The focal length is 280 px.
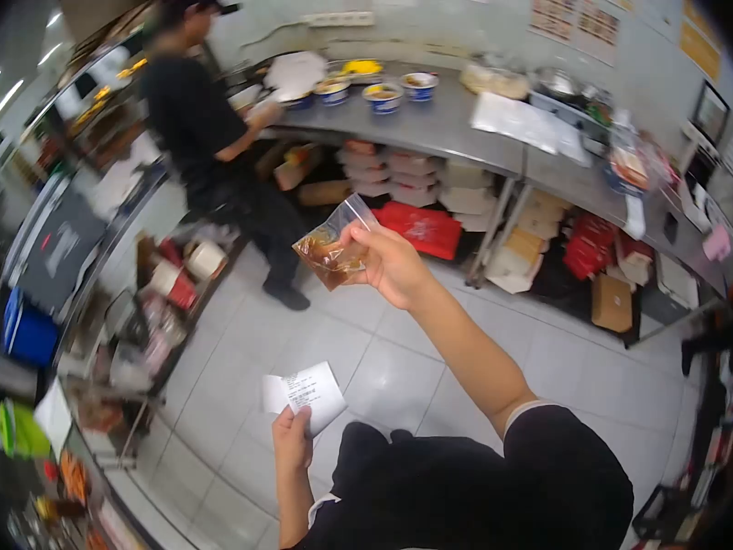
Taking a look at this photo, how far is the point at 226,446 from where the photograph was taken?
1.153 metres

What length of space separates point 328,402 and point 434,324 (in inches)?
7.66

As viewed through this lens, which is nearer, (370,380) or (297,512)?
(297,512)

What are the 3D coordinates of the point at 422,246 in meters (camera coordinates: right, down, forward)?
(0.300, -0.154, 1.490)

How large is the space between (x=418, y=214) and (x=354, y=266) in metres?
1.269

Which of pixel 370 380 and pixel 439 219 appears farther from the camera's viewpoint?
pixel 439 219

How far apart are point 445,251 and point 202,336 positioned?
1.452 metres

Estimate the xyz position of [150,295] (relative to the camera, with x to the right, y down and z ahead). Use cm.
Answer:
(-128.3, 12.7, 131.6)

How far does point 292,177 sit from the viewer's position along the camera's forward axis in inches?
66.07

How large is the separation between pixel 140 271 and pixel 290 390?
1.609 meters

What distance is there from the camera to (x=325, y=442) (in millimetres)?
1145

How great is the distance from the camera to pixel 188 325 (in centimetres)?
140.1

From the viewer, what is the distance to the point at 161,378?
4.016ft

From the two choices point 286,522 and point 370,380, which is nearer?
point 286,522

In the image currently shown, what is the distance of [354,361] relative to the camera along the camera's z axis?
135.8cm

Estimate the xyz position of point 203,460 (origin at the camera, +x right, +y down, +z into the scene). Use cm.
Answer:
(-88.0, 103.0, 110.5)

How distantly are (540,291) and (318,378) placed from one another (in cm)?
138.1

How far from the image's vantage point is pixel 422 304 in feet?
0.986

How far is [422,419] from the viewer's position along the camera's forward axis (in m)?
1.190

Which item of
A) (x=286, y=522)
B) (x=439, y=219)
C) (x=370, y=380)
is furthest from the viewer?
(x=439, y=219)

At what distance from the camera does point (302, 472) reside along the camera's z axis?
32.7 cm

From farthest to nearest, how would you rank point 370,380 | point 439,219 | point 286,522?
point 439,219, point 370,380, point 286,522

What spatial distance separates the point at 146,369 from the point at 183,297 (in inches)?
19.37
